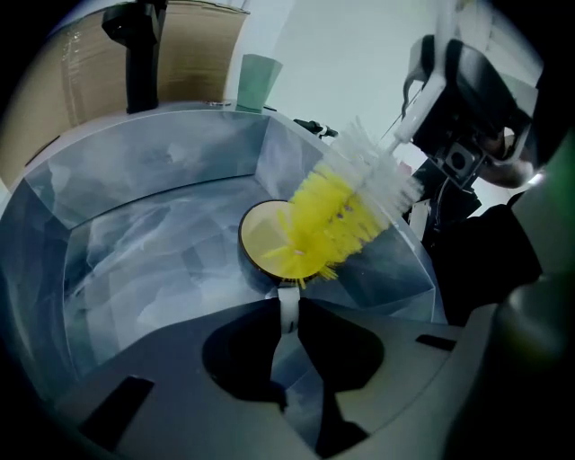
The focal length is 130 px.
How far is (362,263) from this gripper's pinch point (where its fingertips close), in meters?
0.105

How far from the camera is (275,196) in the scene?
257 mm

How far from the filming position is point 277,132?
20.2cm

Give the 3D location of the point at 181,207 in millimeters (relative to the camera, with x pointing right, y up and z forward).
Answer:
(-177, 38, 189)

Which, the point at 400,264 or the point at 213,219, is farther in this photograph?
the point at 213,219

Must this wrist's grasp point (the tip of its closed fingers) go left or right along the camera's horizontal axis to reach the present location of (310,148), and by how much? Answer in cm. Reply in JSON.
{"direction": "right", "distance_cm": 2.3}

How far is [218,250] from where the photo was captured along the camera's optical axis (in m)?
0.176

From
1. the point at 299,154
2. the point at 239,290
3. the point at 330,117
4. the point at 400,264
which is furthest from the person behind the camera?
the point at 330,117

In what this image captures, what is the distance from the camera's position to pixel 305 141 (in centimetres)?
17.1

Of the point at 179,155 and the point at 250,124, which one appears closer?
the point at 179,155

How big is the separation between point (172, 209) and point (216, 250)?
10.7 cm

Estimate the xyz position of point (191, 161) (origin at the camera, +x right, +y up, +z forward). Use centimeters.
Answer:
(-16.0, 11.5, 18.5)

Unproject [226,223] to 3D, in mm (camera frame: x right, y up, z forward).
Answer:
(-96, 11, 203)

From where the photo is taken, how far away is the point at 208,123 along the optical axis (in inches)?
6.04

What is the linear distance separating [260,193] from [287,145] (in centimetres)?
10.7

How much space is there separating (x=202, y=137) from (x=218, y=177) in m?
0.086

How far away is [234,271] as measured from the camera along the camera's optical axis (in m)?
0.167

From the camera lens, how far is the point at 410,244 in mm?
115

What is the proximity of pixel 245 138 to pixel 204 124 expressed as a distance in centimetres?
7.7

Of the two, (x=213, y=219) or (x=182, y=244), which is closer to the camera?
(x=182, y=244)

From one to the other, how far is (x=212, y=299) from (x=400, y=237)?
22.4cm

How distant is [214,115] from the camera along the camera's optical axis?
0.148 m

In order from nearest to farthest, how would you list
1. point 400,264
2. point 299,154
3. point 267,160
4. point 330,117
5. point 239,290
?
point 400,264 → point 239,290 → point 299,154 → point 267,160 → point 330,117

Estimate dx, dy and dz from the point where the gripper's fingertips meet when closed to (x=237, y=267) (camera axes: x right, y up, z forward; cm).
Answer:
(-7.5, 0.3, 6.2)

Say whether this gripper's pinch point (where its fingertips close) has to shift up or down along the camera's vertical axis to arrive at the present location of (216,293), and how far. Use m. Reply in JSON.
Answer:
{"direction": "down", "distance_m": 0.024}

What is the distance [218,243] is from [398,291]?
0.814 feet

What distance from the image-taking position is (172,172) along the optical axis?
6.98 inches
